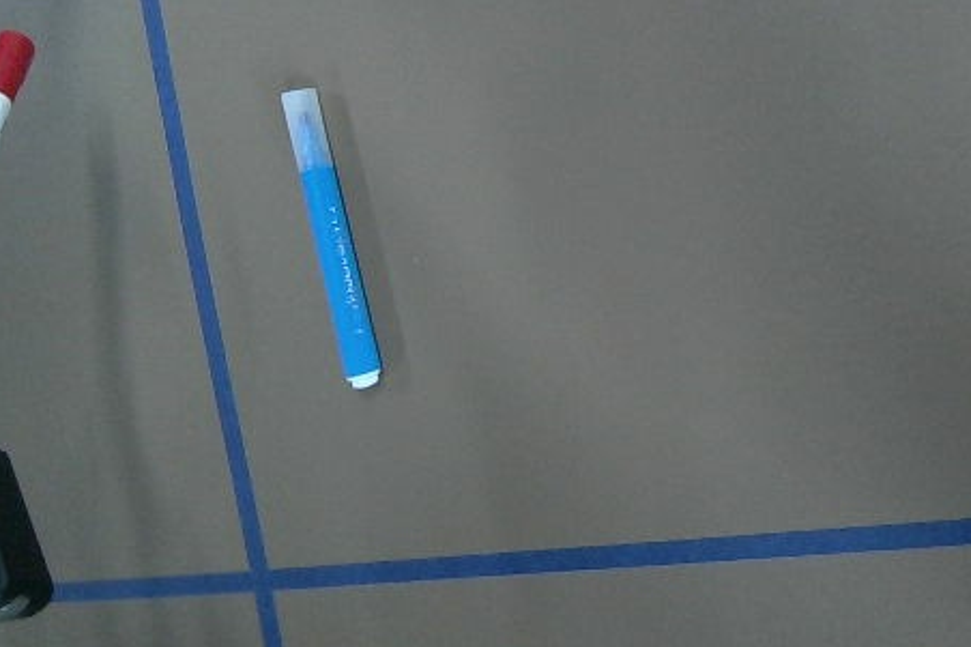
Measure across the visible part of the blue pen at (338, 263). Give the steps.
Physical size ≈ 13.3 cm
Edge pixels: (299, 91), (367, 386)
Size in pixels = √((367 − 299)² + (386 − 91)²) = 303 px
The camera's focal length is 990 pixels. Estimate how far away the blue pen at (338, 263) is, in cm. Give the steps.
Depth = focal length × physical size ÷ size in pixels = 990 × 13.3 ÷ 303 = 43.5 cm
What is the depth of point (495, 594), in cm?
42.9
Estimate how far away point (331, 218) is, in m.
0.434
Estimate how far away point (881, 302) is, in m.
0.377
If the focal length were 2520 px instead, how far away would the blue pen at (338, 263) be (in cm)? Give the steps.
Depth = focal length × physical size ÷ size in pixels = 2520 × 13.3 ÷ 303 = 110.6 cm
